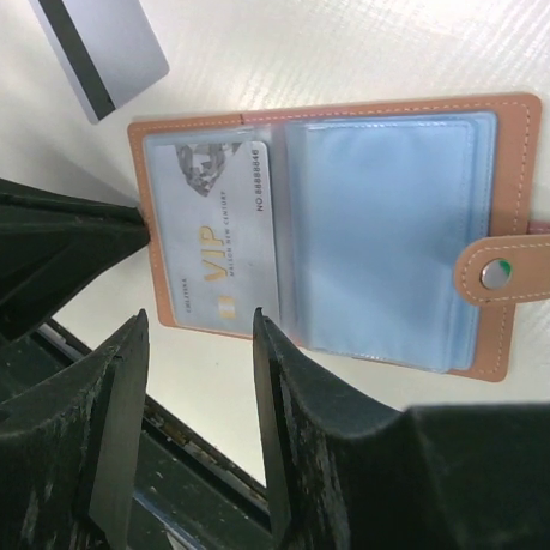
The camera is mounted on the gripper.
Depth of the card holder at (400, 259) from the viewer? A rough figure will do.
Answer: Judging by eye, the card holder at (400, 259) is 17 centimeters from the camera.
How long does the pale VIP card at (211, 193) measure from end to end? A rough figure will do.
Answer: Measured end to end, the pale VIP card at (211, 193) is approximately 9 centimeters.
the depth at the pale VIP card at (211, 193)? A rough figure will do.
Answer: The pale VIP card at (211, 193) sits 20 centimeters from the camera.
